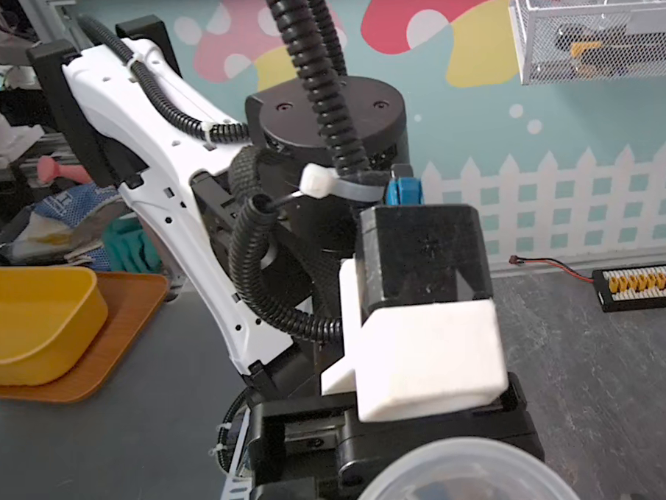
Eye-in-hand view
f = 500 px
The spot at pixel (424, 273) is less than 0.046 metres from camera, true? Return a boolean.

False

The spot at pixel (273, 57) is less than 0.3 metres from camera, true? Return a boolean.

False

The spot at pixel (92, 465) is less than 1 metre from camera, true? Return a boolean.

True

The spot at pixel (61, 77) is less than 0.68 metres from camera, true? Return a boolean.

True

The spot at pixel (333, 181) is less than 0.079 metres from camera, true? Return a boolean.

False

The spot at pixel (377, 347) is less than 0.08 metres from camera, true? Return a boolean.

False

